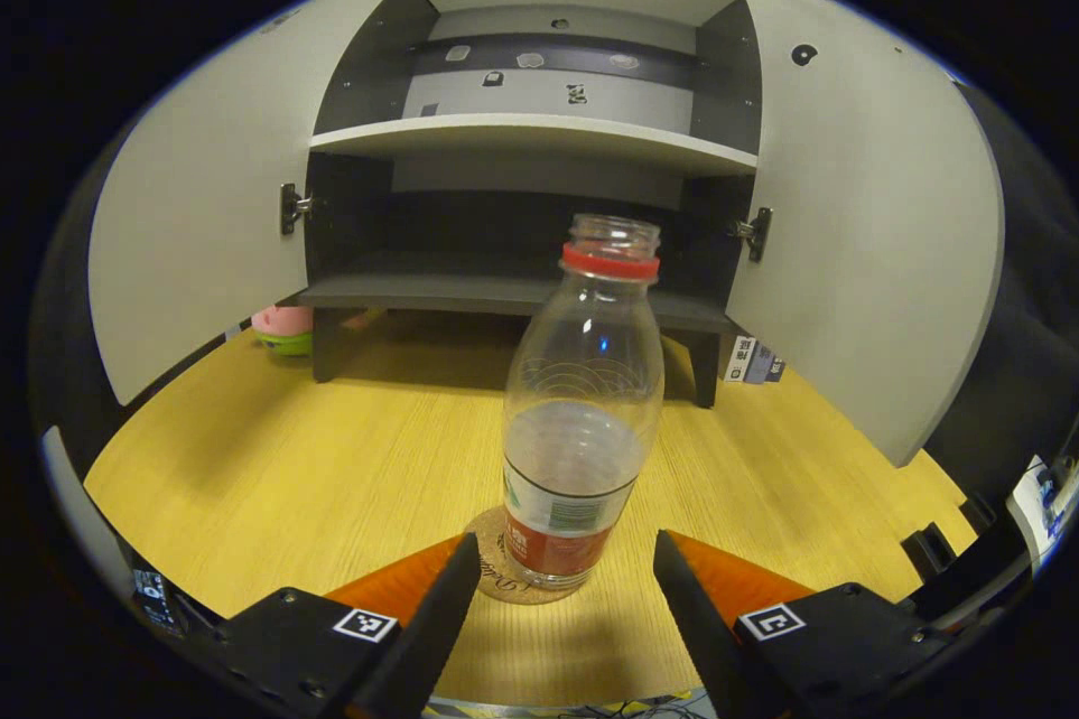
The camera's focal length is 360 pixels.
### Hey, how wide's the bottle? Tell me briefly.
Something like 5.4cm.

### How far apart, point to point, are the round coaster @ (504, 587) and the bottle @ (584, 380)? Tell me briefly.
Just about 16.7cm.

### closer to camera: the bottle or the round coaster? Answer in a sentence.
That would be the bottle.

